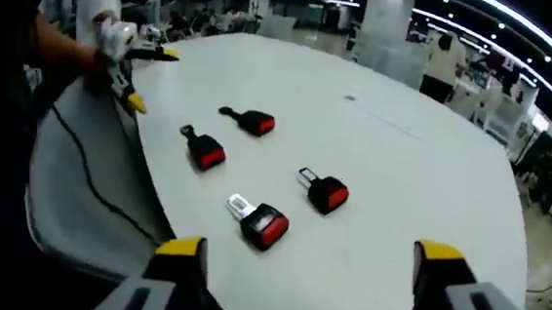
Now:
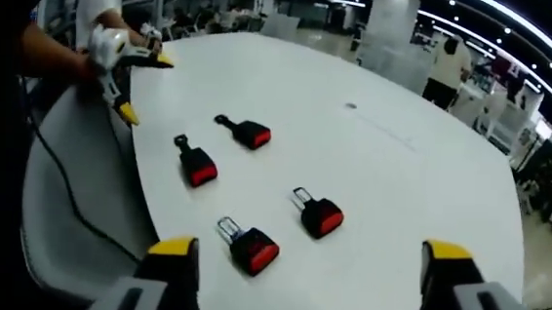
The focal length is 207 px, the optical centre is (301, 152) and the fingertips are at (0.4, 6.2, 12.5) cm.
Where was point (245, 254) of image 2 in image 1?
[255, 229]
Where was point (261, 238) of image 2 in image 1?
[271, 212]
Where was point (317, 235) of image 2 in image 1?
[325, 210]
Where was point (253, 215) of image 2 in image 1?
[261, 194]
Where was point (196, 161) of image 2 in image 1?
[204, 147]
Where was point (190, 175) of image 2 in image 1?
[199, 159]
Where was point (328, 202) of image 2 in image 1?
[333, 179]
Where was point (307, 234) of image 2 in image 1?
[315, 210]
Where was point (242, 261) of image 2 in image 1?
[252, 237]
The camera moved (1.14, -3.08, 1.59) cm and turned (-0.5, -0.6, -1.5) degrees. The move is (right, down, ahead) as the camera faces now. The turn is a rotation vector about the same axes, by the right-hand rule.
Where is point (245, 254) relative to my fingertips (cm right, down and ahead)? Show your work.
Match in image 1: (255, 229)
Lens distortion: too large to triangulate
Depth by eye ≈ 20.6 cm
Right of the camera ≈ -6.2 cm
Down from the camera ≈ 11.4 cm
From the fingertips = (right, down, depth) - fingertips = (-6.2, 11.4, 20.6) - (0.4, 6.2, 12.5) = (-6.6, 5.2, 8.1) cm
Between the fingers? no
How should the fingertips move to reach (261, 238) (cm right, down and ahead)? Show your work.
Match in image 1: (271, 212)
Lens distortion: too large to triangulate
Depth by eye ≈ 22.4 cm
Right of the camera ≈ -4.6 cm
Down from the camera ≈ 10.0 cm
From the fingertips = (right, down, depth) - fingertips = (-4.6, 10.0, 22.4) - (0.4, 6.2, 12.5) = (-5.0, 3.8, 9.9) cm
Between the fingers? no
